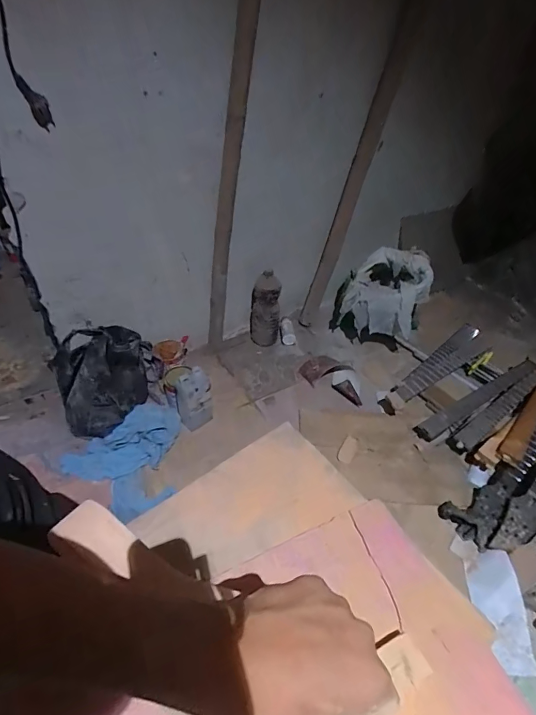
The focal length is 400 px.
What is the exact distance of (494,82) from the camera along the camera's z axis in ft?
4.985

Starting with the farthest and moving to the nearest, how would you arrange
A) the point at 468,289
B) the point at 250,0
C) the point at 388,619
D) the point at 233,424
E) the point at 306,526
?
the point at 468,289 > the point at 233,424 > the point at 250,0 > the point at 306,526 > the point at 388,619

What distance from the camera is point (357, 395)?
1340 mm

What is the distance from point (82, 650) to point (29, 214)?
106.7cm

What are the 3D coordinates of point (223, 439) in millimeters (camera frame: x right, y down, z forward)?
(-139, 257, 1258)

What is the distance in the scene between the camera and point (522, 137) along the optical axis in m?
1.652

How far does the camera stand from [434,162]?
66.70 inches

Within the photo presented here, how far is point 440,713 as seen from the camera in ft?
1.539

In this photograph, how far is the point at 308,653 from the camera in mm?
233

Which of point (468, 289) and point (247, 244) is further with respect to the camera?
point (468, 289)

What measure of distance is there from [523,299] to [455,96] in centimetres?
92.4

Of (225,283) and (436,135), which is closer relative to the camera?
(225,283)

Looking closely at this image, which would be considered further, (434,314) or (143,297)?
(434,314)

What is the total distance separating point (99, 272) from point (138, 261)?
11.8 cm

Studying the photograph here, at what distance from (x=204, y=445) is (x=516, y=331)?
1552 millimetres

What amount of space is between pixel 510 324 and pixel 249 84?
1586mm

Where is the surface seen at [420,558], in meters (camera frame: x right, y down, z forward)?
(0.234, 0.308, 0.613)

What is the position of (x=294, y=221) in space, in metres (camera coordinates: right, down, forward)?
(0.095, -0.494, 1.458)

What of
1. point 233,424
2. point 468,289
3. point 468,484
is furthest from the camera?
point 468,289

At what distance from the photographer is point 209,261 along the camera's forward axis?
4.396 feet

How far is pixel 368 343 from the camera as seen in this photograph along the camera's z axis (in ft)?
5.204

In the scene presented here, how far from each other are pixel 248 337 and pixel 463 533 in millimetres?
967

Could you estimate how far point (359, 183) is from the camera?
1415 millimetres
